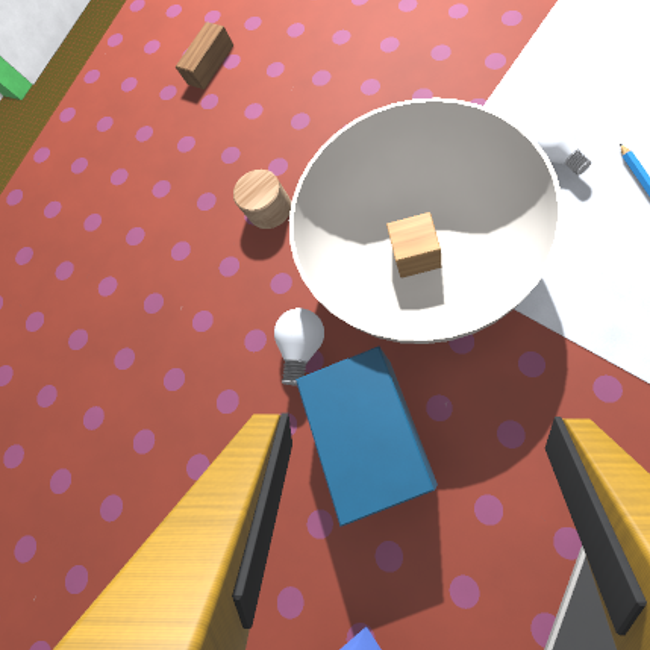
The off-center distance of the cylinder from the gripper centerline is 10.8 cm left.
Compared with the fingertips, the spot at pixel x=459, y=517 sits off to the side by 4.4 cm right.
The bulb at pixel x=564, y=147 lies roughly 31.1 cm from the fingertips.
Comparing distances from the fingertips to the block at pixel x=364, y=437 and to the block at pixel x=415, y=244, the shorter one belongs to the block at pixel x=364, y=437.
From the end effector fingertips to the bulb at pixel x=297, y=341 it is 22.2 cm.
